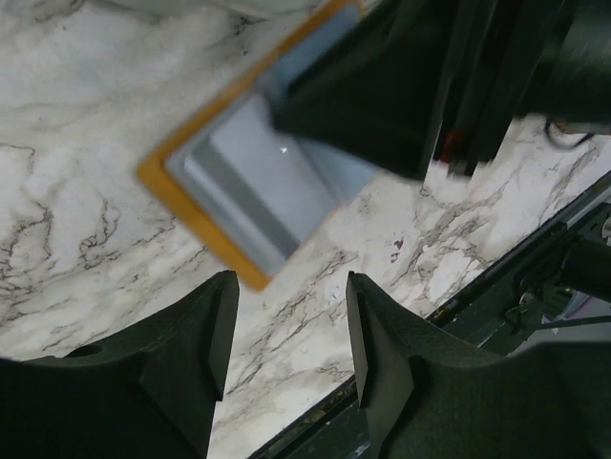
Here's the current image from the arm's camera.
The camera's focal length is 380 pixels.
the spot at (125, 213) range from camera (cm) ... 18.6
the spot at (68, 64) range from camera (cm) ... 15.7
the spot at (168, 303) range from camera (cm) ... 21.2
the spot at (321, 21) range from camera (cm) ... 21.0
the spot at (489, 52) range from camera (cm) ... 12.6
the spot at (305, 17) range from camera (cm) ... 20.5
